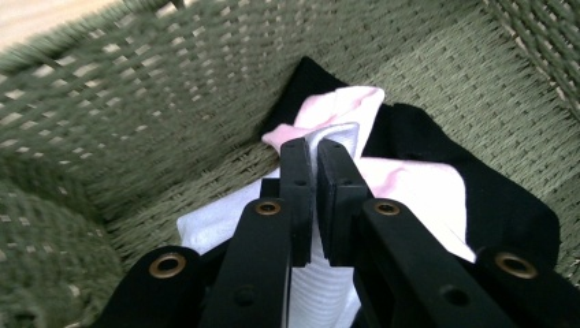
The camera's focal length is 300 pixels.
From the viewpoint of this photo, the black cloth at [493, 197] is 227 mm away.
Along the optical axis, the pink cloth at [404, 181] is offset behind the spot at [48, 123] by 54 mm.
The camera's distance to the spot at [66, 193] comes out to 175 mm.
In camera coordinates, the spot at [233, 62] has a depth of 190 mm.
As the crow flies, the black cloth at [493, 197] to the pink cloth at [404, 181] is 88 mm.
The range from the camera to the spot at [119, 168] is 210 mm.
